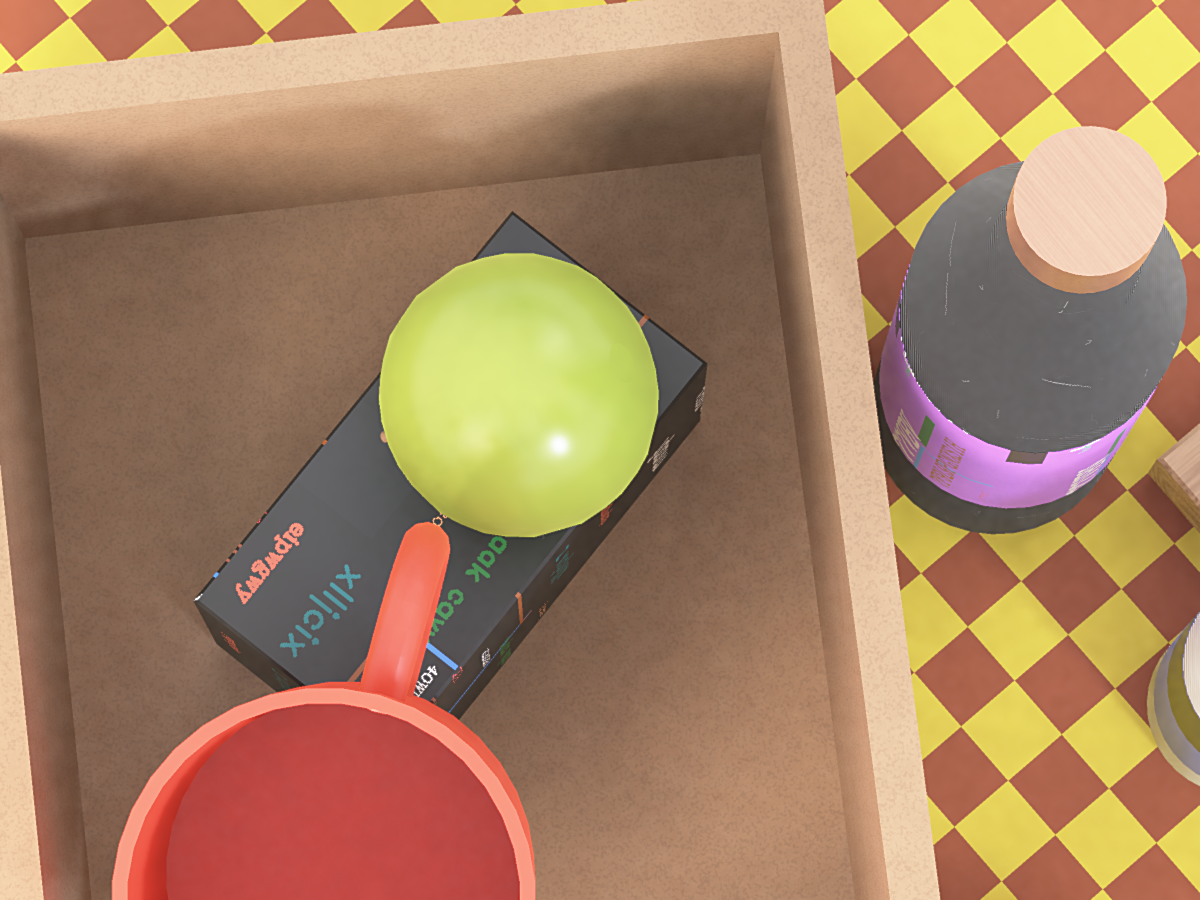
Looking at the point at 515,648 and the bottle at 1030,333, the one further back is the point at 515,648.
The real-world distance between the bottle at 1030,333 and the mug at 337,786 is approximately 0.193 m.
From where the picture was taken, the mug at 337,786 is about 1.116 m away.
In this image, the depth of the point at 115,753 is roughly 1.196 m.
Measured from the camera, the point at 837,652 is 1.150 m away.
